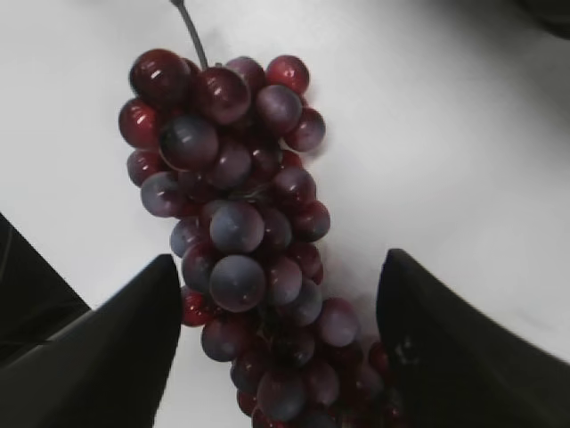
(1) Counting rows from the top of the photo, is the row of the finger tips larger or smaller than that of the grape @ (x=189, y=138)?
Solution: larger
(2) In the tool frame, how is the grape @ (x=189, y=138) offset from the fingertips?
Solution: left 2.4 cm, up 4.0 cm, forward 1.0 cm
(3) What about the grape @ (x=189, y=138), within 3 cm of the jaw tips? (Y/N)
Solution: N
